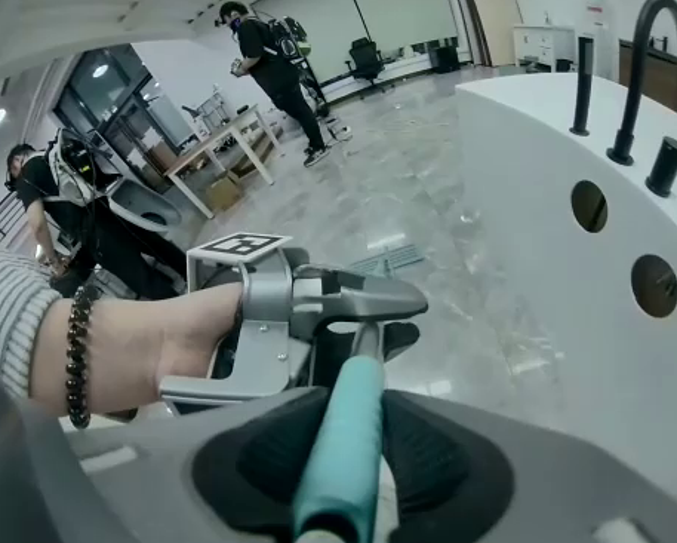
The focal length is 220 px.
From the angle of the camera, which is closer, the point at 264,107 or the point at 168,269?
the point at 168,269

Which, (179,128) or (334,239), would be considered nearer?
(334,239)

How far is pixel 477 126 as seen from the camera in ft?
2.072

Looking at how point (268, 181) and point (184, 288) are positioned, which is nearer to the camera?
point (184, 288)

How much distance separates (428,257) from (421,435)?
94.6cm

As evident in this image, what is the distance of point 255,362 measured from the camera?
0.108 meters

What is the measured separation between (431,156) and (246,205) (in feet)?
5.988

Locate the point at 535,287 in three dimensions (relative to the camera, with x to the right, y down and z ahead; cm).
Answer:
(63.5, 4.6, 57.1)

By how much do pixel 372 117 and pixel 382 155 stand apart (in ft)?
4.140

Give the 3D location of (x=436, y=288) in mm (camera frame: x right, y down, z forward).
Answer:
(386, 66, 832)

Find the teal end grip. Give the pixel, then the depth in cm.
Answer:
(350, 407), 9.8 cm

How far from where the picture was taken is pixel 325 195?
1.664 metres

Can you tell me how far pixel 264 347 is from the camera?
0.116 metres

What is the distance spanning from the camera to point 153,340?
10.3 cm

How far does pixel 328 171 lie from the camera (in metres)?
1.926

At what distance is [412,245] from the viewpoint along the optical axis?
40.04 inches

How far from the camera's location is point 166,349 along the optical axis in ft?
0.347

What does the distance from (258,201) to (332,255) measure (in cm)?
139.3
